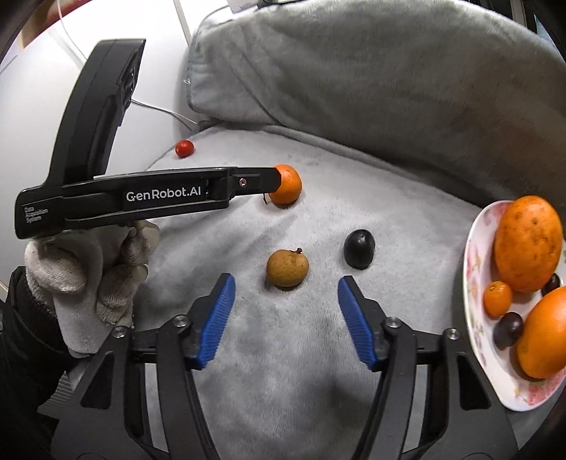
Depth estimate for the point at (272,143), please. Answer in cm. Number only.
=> 29.0
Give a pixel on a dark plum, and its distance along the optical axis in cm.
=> (359,253), 14.3 centimeters
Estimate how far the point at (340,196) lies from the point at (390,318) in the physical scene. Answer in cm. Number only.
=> 14.2
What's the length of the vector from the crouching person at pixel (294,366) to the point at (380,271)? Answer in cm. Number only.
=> no crouching person visible
